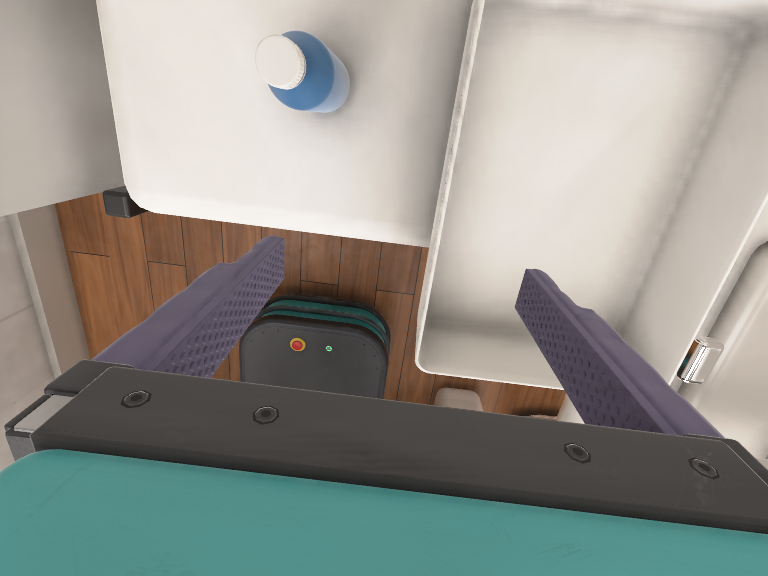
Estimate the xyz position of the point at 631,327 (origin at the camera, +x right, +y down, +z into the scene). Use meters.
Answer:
(0.243, 0.039, 0.374)

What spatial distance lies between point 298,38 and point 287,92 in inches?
1.17

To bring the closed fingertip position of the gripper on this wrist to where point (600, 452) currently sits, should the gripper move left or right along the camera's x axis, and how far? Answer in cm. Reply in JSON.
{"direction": "right", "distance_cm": 3.1}

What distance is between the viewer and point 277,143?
0.335 m

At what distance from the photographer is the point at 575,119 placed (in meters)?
0.314

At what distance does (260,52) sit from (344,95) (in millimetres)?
113

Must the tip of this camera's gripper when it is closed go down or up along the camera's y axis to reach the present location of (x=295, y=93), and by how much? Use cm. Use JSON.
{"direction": "up", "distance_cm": 10.8}

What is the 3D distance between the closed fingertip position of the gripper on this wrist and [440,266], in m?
0.170

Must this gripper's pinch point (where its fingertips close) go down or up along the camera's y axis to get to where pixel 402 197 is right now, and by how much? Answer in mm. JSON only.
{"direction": "up", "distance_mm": 75}

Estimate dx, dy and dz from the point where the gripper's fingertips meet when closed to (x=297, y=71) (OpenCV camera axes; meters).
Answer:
(-0.055, -0.104, -0.010)

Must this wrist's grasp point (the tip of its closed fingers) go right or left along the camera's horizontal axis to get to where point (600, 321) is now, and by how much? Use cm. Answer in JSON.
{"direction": "right", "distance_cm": 7.6}

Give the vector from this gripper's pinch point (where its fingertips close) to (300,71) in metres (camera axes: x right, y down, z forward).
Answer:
(-0.054, -0.106, -0.007)

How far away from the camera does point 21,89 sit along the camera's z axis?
14.31 inches

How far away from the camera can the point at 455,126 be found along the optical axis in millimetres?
262

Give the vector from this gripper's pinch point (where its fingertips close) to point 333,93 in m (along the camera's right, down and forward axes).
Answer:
(-0.044, -0.122, 0.046)

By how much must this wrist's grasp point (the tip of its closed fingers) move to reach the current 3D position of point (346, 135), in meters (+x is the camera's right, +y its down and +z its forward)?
(-0.043, -0.124, 0.122)

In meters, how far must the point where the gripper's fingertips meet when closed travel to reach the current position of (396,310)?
1.225

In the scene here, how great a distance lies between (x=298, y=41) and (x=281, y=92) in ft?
0.095

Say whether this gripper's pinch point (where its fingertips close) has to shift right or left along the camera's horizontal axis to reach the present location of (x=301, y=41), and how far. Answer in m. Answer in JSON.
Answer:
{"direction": "left", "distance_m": 0.058}

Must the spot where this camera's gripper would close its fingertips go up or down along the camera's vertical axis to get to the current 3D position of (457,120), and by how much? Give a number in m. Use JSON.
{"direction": "up", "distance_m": 0.103}
